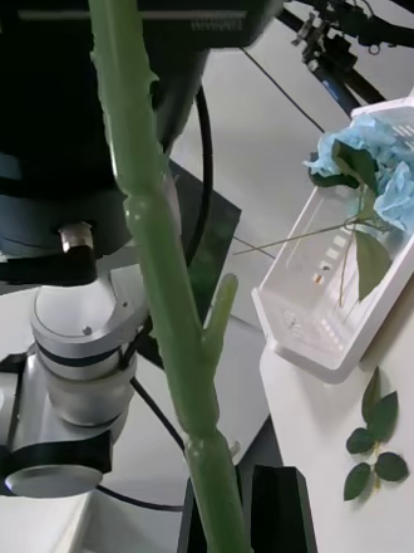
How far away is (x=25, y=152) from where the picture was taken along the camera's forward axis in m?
0.134

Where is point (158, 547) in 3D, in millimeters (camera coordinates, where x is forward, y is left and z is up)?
(3062, 281, -1597)

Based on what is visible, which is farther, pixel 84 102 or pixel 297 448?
pixel 297 448

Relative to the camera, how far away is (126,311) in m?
0.310

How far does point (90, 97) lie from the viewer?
12.0 cm

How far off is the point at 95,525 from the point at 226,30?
3.318 m

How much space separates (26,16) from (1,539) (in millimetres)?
3355

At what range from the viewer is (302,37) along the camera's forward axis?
3.678 ft

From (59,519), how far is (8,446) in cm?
279.8

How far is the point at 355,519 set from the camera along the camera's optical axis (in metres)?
0.526

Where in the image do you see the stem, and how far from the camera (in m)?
[149, 210], 0.069 m

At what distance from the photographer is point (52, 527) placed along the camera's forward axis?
9.502 ft

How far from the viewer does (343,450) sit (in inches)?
23.80

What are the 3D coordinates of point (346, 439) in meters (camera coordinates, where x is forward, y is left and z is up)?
(0.609, -0.171, -0.198)

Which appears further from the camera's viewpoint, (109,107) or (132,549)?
(132,549)

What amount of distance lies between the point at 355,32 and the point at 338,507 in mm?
923

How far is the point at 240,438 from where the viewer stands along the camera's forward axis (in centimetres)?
289.3

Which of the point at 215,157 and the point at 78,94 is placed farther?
the point at 215,157
